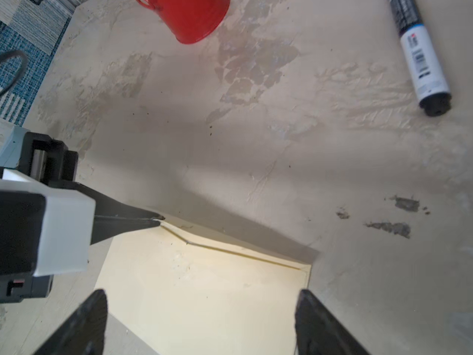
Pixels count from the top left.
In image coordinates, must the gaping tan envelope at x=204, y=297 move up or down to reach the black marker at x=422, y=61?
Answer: Up.
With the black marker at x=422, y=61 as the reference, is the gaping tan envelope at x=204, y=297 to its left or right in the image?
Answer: Left.
